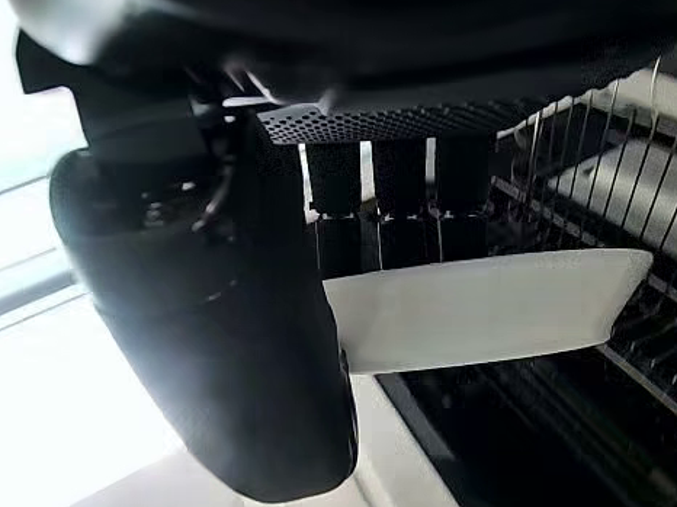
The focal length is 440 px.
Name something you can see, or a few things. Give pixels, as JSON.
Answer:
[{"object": "plate", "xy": [478, 308]}]

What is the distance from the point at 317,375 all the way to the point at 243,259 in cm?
3.2

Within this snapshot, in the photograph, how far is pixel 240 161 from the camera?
6.1 cm

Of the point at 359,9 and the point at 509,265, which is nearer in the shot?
the point at 359,9

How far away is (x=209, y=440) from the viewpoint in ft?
0.271

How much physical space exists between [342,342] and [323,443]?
36 mm

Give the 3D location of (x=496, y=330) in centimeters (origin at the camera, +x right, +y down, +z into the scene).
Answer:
(4.7, 2.3, 13.0)

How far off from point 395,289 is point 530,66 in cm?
8.0

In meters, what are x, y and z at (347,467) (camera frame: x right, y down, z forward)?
(0.002, 0.050, 0.103)

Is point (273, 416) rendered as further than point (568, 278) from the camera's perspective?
No

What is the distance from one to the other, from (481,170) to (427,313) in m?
0.045

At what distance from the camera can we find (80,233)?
0.183 feet

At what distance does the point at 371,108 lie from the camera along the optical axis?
2.44 inches

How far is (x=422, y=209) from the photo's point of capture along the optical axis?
0.473 ft

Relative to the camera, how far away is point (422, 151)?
0.412 feet

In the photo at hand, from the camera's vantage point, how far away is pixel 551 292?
13.0 centimetres

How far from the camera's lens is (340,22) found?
0.151 feet

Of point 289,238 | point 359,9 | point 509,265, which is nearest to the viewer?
point 359,9
